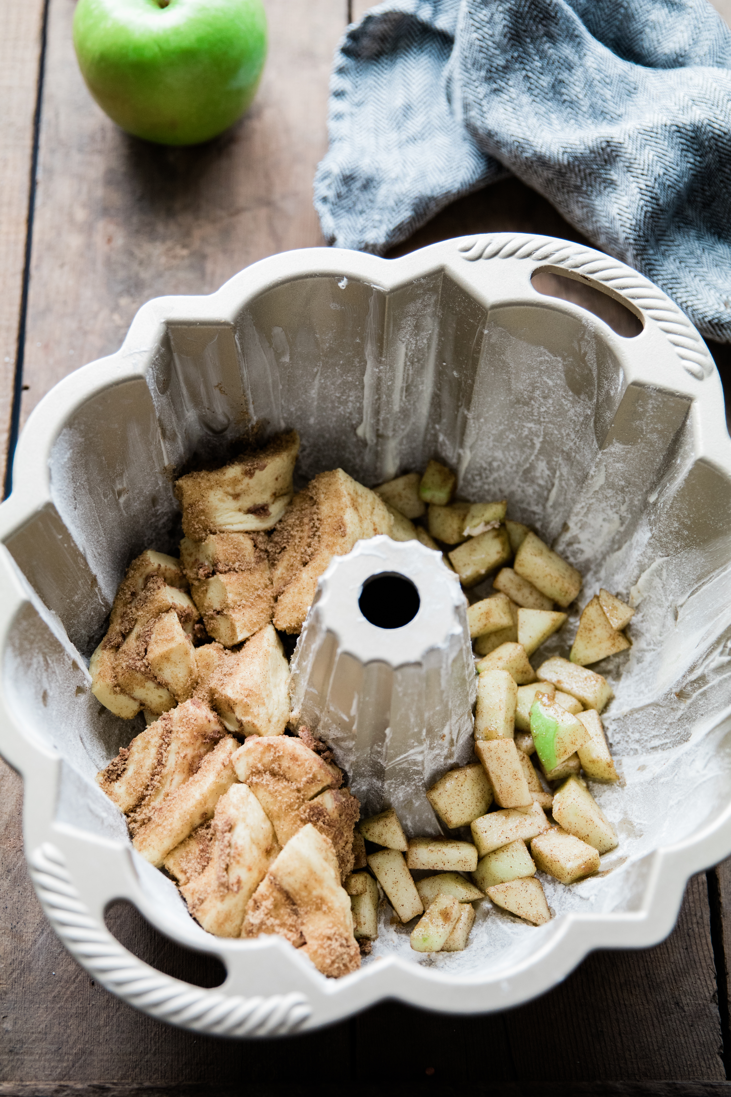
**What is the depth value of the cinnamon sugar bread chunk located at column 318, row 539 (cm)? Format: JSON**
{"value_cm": 46.3}

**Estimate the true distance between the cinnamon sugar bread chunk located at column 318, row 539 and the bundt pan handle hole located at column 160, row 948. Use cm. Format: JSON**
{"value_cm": 15.4}

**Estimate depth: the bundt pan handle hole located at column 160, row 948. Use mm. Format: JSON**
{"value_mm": 451}

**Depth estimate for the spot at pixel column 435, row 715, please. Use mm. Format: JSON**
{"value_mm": 436}

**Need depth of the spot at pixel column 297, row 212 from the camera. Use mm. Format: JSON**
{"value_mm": 561}

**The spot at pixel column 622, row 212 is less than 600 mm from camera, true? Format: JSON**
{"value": true}

